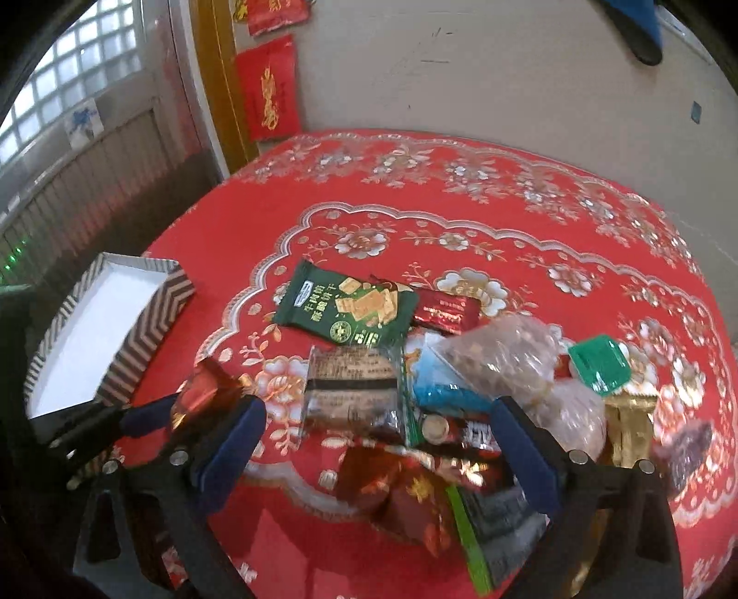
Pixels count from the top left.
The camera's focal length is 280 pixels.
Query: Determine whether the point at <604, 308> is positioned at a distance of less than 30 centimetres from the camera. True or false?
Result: True
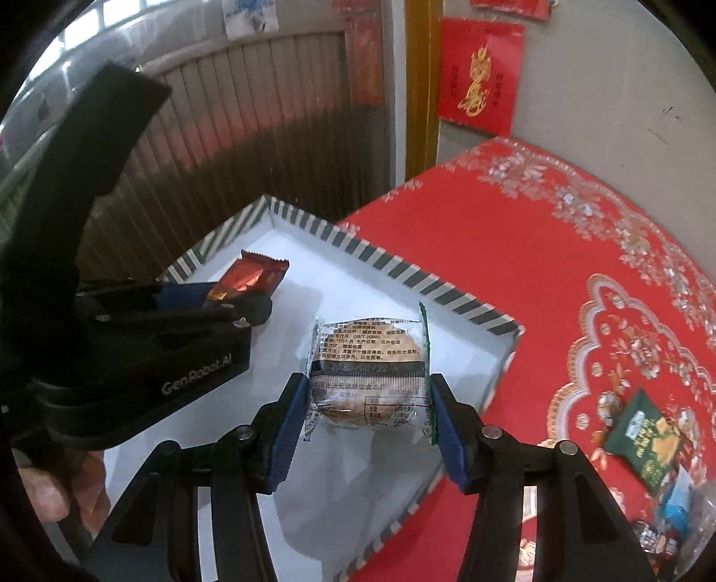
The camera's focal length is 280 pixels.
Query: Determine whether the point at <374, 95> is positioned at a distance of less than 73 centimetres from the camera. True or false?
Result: True
